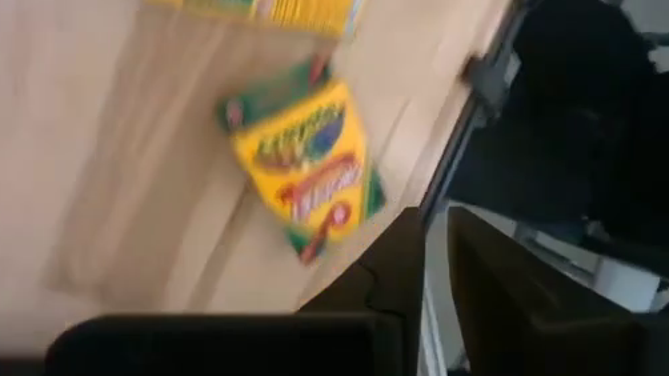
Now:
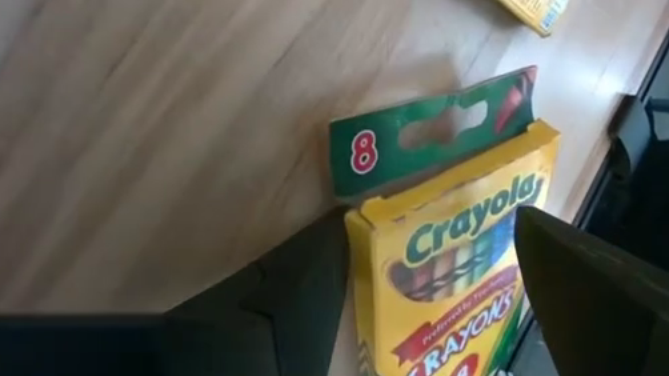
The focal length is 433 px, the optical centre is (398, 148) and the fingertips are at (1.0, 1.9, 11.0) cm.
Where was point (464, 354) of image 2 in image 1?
[333, 200]
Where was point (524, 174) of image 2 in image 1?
[325, 102]
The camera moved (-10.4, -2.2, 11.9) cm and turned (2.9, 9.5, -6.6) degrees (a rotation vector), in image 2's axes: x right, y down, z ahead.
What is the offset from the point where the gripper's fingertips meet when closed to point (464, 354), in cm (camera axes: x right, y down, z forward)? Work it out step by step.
Match in image 1: (333, 200)
Lens distortion: small
With the camera's turn undone = (333, 200) rotated by (-2.9, -9.5, 6.6) degrees = (249, 213)
Disparity in x = 249 − 464 = -215 px
Pixels from centre = 249 − 398 = -149 px
Depth = (focal length × move right − pixels from centre × move ahead) ÷ disparity = (433 × (-10.4) − (-149) × 11.9) ÷ (-215) = (-4503.2 − (-1773.1)) ÷ (-215) = -2730.1 ÷ (-215) = 12.7 cm
Right of the camera = (x − centre x) × depth ÷ focal length = (464 − 398) × 12.7 ÷ 433 = 1.9 cm
Down from the camera = (y − centre y) × depth ÷ focal length = (354 − 148) × 12.7 ÷ 433 = 6.0 cm
From the fingertips = (right, down, depth) − fingertips = (1.9, 6.0, 12.7) − (1.0, 1.9, 11.0) = (0.9, 4.1, 1.7) cm
Is that point where the fingertips would close? no
